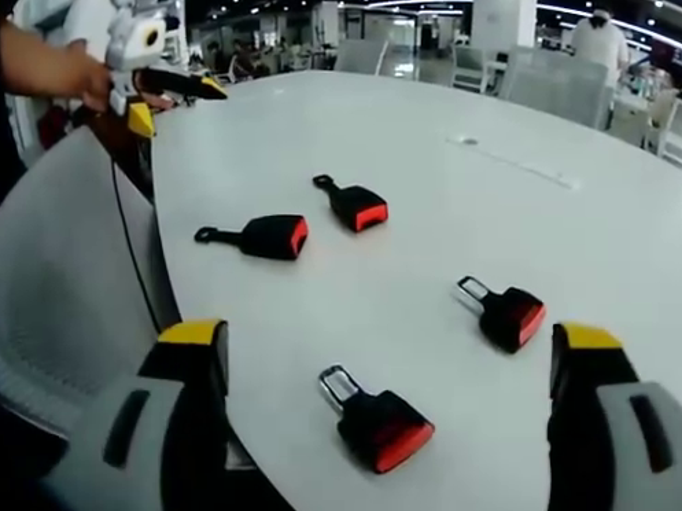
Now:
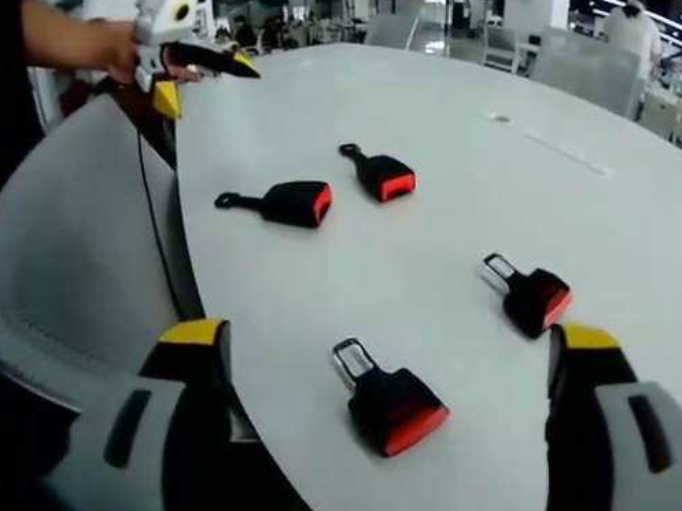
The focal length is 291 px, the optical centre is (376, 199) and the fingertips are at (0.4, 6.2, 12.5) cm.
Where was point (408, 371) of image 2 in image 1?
[391, 393]
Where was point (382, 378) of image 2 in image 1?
[367, 401]
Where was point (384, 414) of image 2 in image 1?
[373, 434]
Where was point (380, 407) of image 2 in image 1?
[368, 427]
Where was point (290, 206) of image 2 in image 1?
[268, 240]
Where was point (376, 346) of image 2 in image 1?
[359, 372]
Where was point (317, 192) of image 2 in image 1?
[294, 226]
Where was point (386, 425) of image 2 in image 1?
[376, 444]
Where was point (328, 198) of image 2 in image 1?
[304, 231]
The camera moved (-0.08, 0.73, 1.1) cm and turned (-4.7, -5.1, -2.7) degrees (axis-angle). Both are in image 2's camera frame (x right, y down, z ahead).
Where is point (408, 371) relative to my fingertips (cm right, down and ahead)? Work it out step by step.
Match in image 1: (391, 393)
Lens distortion: too large to triangulate
Depth ≈ 16.2 cm
Right of the camera ≈ 2.0 cm
Down from the camera ≈ 11.0 cm
From the fingertips = (right, down, depth) - fingertips = (2.0, 11.0, 16.2) - (0.4, 6.2, 12.5) = (1.6, 4.8, 3.7) cm
Is that point where the fingertips would close? no
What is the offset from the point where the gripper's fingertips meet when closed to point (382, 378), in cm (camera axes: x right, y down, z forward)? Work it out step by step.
Match in image 1: (367, 401)
Lens distortion: too large to triangulate
Depth ≈ 15.9 cm
Right of the camera ≈ 0.4 cm
Down from the camera ≈ 11.3 cm
From the fingertips = (right, down, depth) - fingertips = (0.4, 11.3, 15.9) - (0.4, 6.2, 12.5) = (0.0, 5.1, 3.4) cm
Is that point where the fingertips would close? no
